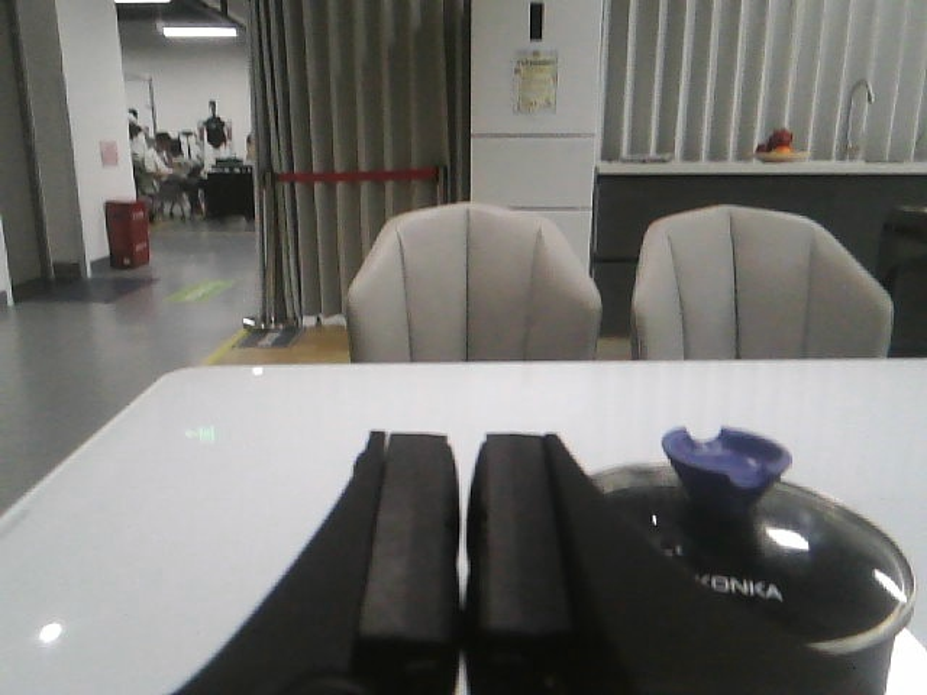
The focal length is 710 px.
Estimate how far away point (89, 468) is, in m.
0.64
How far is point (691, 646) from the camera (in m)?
0.07
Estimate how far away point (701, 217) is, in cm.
141.7
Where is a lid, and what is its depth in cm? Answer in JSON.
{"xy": [803, 561], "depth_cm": 32.8}
